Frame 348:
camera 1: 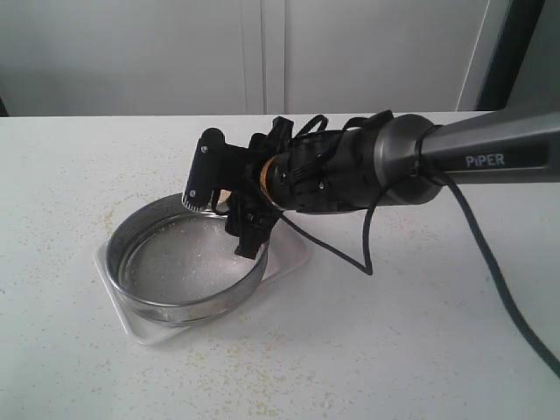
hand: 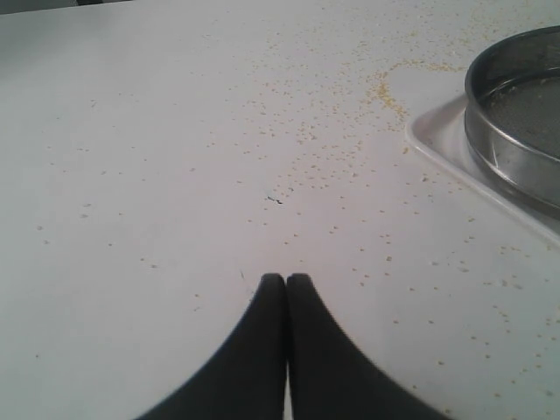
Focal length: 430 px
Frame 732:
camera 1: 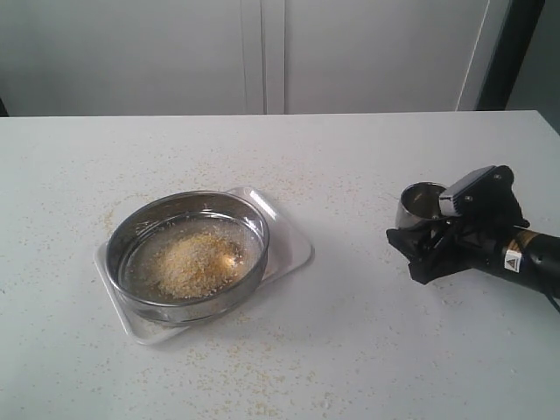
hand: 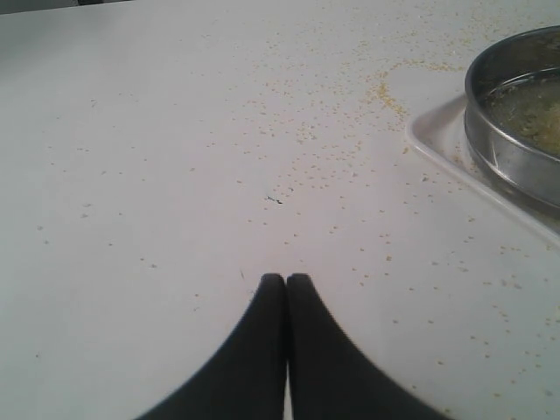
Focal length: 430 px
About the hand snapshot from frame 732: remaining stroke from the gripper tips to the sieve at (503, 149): 17 centimetres
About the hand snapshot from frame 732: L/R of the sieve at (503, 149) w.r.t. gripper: right
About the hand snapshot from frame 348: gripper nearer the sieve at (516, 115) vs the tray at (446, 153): the tray
